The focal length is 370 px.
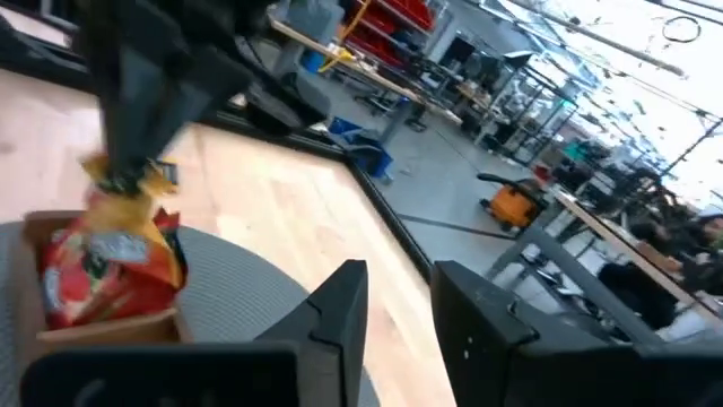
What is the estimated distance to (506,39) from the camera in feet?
15.769

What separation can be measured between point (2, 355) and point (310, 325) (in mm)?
268

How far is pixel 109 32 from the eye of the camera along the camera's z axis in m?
0.161

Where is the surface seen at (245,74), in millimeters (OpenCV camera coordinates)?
(-61, -68, 189)

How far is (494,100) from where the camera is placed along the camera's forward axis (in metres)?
4.819

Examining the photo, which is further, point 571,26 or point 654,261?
point 571,26

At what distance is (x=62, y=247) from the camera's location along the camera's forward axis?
0.226 m

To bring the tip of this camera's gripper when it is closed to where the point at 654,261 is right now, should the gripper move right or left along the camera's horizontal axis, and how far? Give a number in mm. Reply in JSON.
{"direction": "right", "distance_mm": 1706}

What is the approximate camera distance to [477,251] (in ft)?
9.611

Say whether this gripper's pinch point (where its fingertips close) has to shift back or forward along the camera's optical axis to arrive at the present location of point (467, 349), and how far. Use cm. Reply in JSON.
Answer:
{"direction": "back", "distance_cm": 3.2}

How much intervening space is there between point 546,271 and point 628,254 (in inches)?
25.45

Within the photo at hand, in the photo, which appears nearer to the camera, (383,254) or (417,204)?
(383,254)

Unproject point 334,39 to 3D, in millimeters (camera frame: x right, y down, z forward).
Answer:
(-167, -971, 2135)

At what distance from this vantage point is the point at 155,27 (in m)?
0.159

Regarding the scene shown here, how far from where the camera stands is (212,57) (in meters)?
0.176

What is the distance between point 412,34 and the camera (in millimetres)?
4384

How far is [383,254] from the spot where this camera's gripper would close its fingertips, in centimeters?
44.7

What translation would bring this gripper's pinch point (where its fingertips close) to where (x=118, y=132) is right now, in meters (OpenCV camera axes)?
(-0.116, -0.049, 0.047)

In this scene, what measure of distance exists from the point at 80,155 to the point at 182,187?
0.329ft

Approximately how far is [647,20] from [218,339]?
532.3cm

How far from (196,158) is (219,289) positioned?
0.214m

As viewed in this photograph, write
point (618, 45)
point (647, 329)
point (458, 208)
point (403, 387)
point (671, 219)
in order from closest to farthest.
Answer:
1. point (403, 387)
2. point (647, 329)
3. point (671, 219)
4. point (458, 208)
5. point (618, 45)

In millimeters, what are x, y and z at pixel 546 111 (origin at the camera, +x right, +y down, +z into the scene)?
(2352, -1200, 4674)

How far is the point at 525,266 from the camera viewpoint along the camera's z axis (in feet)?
8.747

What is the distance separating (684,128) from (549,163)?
1340 millimetres

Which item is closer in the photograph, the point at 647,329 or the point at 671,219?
the point at 647,329

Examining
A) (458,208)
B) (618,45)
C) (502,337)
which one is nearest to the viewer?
(502,337)
